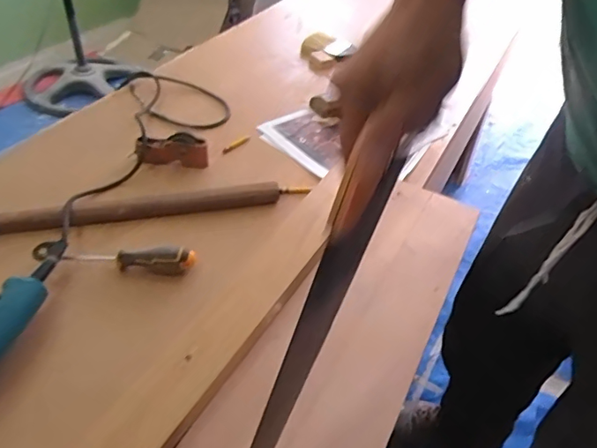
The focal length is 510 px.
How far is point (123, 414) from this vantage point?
479 millimetres

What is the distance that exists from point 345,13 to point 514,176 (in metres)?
0.86

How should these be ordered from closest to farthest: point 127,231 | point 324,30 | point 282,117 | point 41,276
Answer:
point 41,276 < point 127,231 < point 282,117 < point 324,30

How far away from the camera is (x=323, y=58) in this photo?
1.11 meters

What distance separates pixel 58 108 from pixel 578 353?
2055 millimetres

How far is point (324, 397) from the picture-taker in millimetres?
530

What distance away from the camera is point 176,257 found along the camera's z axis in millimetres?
629

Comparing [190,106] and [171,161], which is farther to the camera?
[190,106]

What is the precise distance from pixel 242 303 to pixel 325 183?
0.812 feet

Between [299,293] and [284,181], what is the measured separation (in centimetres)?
23.1

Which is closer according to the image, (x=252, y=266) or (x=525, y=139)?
(x=252, y=266)

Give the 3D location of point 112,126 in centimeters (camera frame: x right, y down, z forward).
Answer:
(-31.1, -16.3, 85.6)

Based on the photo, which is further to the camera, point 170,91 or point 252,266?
point 170,91

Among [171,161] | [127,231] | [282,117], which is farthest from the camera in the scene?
[282,117]

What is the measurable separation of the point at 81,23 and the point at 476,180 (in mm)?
1870

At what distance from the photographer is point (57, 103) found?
202.3cm

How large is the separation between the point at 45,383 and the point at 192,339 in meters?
0.15

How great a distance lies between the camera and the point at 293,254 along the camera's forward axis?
0.64 metres

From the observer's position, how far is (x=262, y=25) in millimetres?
1283

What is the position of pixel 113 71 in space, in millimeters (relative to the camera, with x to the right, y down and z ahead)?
(-807, -664, 2232)

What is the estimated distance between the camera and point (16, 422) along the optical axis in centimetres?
48.1

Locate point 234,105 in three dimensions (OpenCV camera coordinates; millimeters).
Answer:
(-122, -225, 966)

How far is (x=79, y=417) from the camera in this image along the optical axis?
0.48 m
